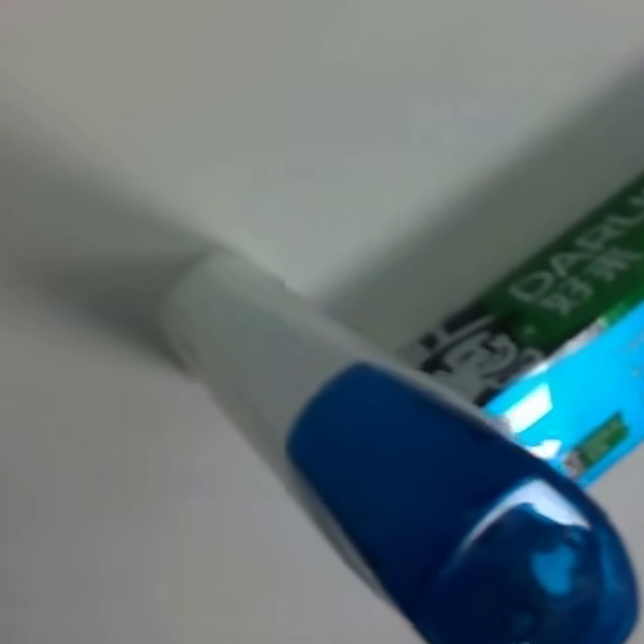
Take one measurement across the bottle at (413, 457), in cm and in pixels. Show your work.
True size ≈ 3.4 cm
Edge pixels: (330, 543), (465, 404)
Size in the image = √((465 - 330)² + (543 - 404)²) = 194 px
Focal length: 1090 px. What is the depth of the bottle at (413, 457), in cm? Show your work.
Depth = focal length · true size / size in the image = 1090 · 3.4 / 194 = 19.1 cm
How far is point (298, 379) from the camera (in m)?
0.20
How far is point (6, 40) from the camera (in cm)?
27.1
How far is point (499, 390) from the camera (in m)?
0.29
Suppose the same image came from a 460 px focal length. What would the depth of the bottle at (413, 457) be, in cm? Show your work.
Depth = focal length · true size / size in the image = 460 · 3.4 / 194 = 8.1 cm
